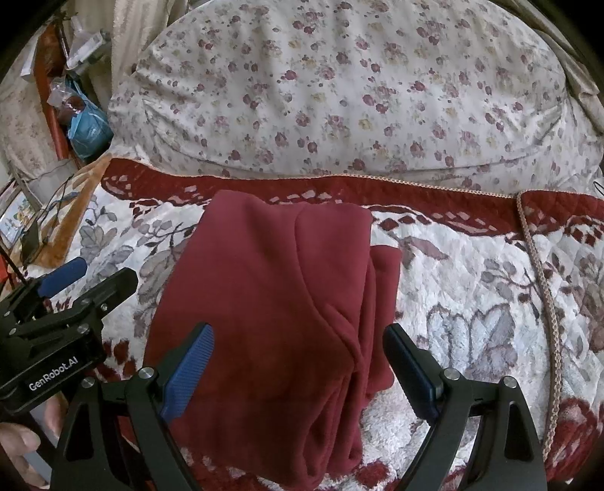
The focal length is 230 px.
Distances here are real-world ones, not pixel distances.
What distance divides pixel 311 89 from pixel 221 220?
33.7 cm

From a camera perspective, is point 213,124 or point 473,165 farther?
point 213,124

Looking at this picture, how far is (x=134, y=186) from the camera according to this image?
47.6 centimetres

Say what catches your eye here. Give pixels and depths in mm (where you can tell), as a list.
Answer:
- braided cord [544,286]
- dark red fleece garment [272,302]: 161 mm
- floral blanket [471,302]: 194 mm

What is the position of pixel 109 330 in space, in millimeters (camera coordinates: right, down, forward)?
(-256, 96, 226)

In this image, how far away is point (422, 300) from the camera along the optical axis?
0.671 ft

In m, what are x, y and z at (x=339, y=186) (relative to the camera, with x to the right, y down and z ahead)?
(0.071, -0.127, 0.385)

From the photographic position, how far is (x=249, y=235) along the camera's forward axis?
8.23 inches

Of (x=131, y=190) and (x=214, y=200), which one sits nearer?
(x=214, y=200)

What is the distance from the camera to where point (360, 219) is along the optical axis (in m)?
0.20

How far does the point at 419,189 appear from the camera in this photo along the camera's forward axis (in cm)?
37.0

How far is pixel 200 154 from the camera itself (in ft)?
1.57

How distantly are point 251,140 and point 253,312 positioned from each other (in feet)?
1.31

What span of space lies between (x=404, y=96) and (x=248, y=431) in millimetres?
517

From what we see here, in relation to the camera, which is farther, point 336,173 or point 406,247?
point 336,173

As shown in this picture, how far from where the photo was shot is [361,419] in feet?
0.47

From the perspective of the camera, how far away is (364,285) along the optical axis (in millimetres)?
165

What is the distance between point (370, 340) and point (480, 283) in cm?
17.7
